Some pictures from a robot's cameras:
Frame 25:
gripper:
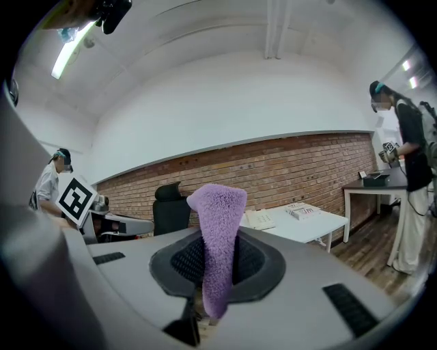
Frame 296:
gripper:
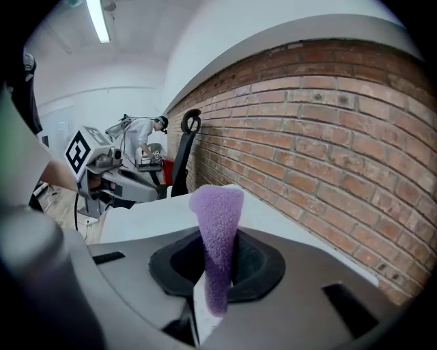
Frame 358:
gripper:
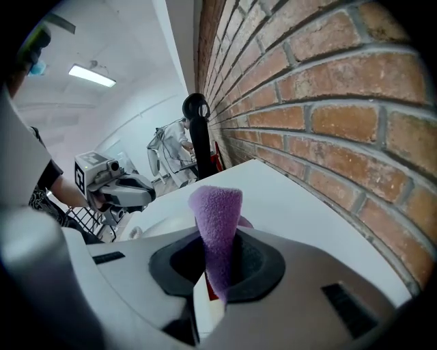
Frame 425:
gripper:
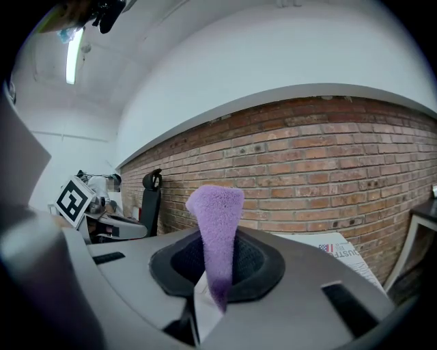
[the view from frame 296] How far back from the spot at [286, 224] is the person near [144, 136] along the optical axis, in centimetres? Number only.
85.5
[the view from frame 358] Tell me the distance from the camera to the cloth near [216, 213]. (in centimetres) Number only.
7.6
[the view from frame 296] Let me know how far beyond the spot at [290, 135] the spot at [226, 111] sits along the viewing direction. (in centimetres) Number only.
26.1
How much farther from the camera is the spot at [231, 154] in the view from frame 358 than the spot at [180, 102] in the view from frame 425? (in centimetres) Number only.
24.4
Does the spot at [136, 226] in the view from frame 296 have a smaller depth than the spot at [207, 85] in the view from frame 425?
yes
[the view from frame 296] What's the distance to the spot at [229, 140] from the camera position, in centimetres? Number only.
58.9
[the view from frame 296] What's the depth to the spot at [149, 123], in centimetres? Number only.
116.8
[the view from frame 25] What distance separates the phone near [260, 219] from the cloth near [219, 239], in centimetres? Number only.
63.7
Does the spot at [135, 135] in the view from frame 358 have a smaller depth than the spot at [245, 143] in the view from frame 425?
no
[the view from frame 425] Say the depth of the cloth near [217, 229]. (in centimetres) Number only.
7.5
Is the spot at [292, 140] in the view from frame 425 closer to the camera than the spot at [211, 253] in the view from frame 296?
no
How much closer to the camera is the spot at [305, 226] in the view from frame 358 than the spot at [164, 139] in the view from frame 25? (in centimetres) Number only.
88.3
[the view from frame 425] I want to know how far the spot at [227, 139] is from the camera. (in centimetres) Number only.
61.0
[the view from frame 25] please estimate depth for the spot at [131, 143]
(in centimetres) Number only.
111.1
